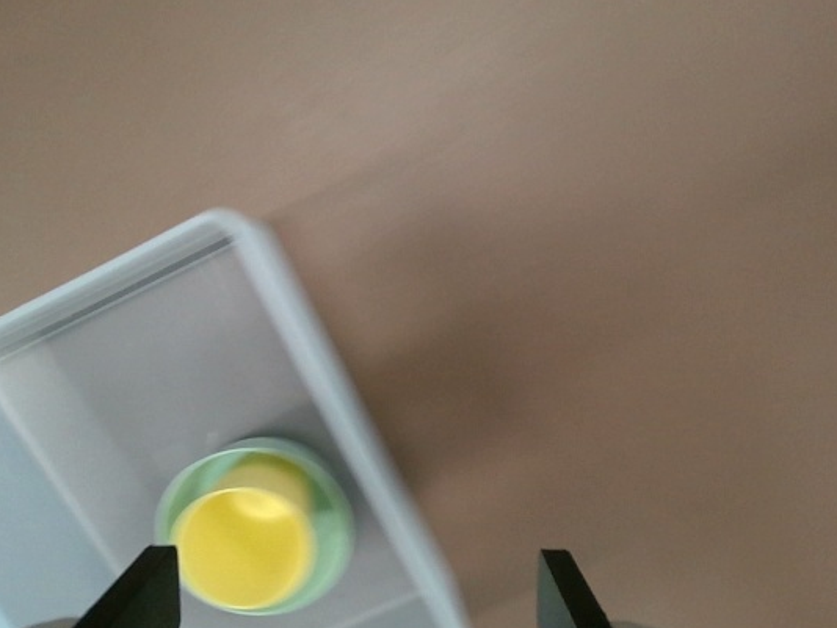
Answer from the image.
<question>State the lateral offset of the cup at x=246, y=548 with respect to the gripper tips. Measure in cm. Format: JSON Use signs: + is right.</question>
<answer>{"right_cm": -7.5}</answer>
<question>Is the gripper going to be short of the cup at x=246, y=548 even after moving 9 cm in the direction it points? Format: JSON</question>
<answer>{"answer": true}</answer>
